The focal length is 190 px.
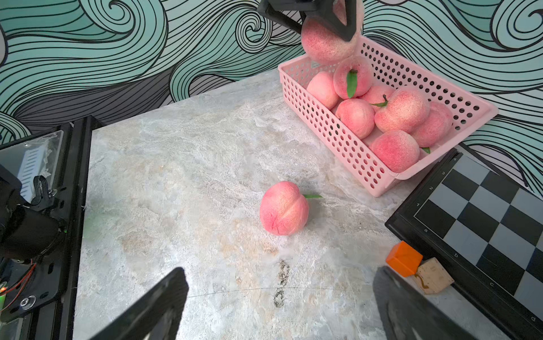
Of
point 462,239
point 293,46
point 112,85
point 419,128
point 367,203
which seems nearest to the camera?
point 462,239

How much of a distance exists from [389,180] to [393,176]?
0.054 ft

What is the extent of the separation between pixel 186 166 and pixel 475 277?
0.48 m

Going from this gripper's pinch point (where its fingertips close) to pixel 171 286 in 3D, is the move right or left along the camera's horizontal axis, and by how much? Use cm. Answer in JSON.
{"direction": "left", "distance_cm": 4.8}

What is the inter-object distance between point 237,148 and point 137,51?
0.33 metres

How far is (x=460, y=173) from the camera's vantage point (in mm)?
311

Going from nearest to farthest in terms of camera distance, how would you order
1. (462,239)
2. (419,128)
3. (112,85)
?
(462,239), (419,128), (112,85)

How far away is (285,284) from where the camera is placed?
27.0cm

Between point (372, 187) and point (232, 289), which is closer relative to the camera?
point (232, 289)

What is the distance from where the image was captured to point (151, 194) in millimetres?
364

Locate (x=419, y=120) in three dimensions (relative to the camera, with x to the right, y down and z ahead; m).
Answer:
(0.239, -0.074, 0.319)

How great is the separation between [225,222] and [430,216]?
12.43 inches

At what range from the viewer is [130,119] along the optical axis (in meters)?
0.48

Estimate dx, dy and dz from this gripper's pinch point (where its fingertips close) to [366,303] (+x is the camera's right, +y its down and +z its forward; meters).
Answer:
(0.119, 0.116, 0.157)

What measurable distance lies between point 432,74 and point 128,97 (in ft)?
2.38

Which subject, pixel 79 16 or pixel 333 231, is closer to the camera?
pixel 333 231

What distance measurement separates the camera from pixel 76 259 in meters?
0.30

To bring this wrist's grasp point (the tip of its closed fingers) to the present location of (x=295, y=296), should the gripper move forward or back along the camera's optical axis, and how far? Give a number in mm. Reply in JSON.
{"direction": "forward", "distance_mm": 167}

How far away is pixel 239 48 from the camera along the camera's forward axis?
1.807ft

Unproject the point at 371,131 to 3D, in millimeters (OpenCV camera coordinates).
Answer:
(197, -71, 395)

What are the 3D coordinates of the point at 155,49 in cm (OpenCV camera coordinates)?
(-29.6, -27.1, 46.5)

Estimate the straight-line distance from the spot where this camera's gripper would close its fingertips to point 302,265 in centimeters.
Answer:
20.8

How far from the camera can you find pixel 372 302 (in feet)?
0.83

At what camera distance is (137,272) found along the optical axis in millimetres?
289

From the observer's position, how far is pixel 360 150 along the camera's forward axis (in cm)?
31.3

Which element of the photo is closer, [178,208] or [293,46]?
[178,208]

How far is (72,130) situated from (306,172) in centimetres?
58.4
